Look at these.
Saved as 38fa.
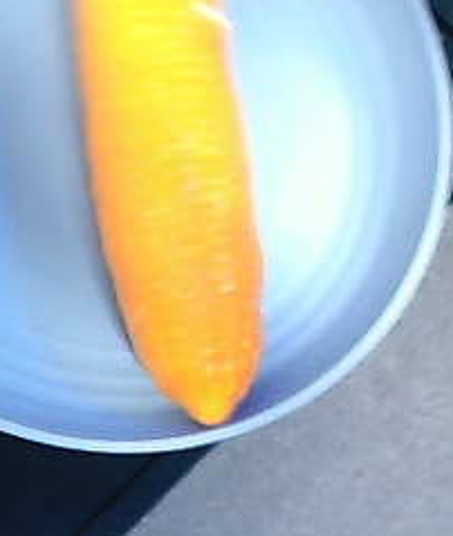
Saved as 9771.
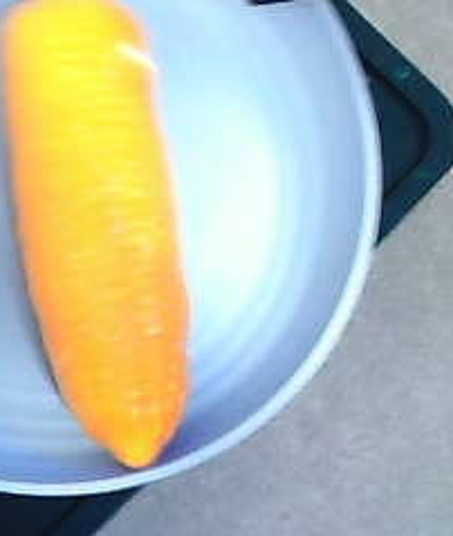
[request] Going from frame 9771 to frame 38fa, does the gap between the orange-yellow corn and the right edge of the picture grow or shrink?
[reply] shrink
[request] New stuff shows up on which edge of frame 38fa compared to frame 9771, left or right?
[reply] left
